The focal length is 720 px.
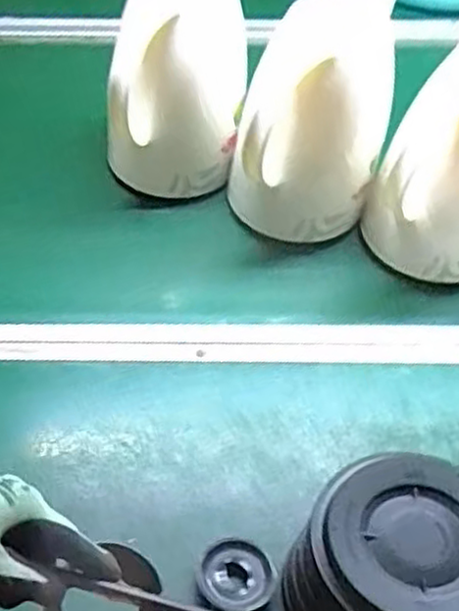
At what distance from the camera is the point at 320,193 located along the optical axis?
32.60 inches

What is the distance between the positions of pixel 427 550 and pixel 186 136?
50.2 cm

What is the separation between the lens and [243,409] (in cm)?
70.8

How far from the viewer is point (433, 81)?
0.793 meters

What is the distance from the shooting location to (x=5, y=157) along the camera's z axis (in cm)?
91.2

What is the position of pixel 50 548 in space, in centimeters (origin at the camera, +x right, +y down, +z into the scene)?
(-11.2, 15.3, 43.0)

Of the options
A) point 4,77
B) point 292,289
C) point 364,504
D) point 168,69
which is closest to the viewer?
point 364,504

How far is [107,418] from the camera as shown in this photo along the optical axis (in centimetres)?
68.4

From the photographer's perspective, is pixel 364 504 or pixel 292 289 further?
pixel 292 289

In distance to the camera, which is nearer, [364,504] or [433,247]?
[364,504]

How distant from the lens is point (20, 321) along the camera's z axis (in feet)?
2.470

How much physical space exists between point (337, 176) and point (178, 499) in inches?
15.17

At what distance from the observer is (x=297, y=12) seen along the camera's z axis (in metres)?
0.787

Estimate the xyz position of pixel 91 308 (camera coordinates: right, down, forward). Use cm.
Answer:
(-14.5, 0.4, 76.3)

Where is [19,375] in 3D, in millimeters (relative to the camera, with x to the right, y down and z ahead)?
(-209, 68, 705)

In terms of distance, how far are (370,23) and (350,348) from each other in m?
0.318

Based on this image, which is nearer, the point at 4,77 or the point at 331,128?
the point at 331,128

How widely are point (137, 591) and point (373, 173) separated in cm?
53.3

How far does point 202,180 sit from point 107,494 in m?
0.395

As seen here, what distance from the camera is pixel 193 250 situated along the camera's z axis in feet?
2.714

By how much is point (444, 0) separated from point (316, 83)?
0.528m

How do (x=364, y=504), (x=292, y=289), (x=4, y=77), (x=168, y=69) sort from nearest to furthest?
(x=364, y=504), (x=168, y=69), (x=292, y=289), (x=4, y=77)

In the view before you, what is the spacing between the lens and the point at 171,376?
0.729 m
